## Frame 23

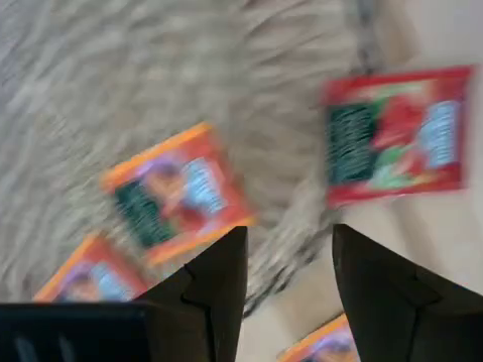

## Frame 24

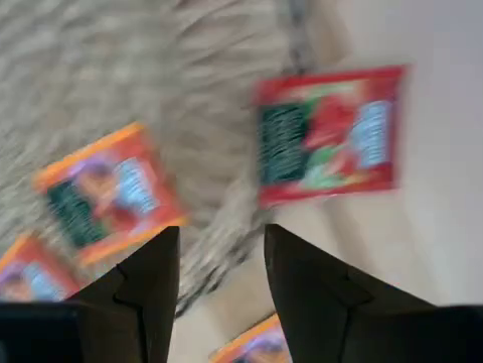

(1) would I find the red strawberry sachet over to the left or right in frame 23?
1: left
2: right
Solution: 2
